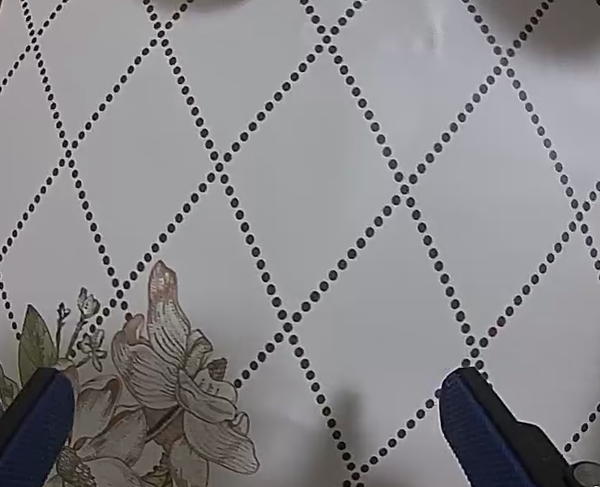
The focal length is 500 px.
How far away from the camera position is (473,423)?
0.097m

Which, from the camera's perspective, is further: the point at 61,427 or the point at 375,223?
the point at 375,223

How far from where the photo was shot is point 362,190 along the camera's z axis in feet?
0.572

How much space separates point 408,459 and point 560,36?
6.75 inches

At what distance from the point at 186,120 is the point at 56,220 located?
2.76 inches

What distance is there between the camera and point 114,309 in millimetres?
186

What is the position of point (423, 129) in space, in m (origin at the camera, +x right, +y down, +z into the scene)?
(0.045, -0.040, 0.172)

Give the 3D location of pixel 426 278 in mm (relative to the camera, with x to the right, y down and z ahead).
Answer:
(45, 12, 171)

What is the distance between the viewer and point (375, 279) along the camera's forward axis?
0.173 metres

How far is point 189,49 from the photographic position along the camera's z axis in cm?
18.4

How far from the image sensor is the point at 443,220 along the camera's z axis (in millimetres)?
171

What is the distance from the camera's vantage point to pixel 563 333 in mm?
163

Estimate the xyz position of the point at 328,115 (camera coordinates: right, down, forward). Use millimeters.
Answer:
(11, -46, 176)

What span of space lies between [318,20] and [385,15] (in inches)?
1.02

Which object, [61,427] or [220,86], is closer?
[61,427]

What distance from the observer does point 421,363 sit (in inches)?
6.70

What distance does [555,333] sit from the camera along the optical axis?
164mm

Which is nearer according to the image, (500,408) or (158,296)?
(500,408)

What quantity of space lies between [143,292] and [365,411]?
95 millimetres

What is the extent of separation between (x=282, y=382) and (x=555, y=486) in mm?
118

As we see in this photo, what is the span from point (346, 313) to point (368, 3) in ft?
0.383
